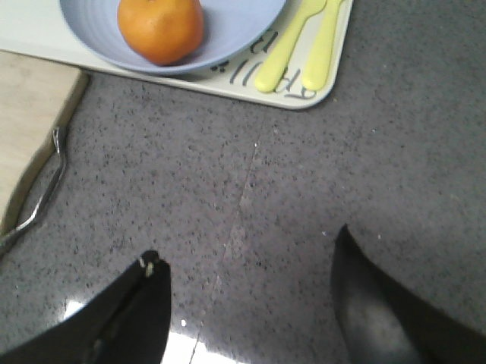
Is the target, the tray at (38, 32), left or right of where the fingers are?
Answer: It's left for the tray at (38, 32).
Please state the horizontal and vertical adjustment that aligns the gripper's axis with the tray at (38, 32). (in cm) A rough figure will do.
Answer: You'd move 21 centimetres left and 7 centimetres up.
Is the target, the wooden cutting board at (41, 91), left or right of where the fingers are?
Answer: It's left for the wooden cutting board at (41, 91).
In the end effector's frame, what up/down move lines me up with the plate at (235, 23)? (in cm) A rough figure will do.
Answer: Go 8 centimetres up.
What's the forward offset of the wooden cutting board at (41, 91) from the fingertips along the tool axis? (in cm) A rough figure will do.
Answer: Around 25 centimetres to go.
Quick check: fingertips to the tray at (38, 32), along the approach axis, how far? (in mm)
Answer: About 307 millimetres.
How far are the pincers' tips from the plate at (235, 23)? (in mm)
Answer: 311 millimetres from the fingertips.
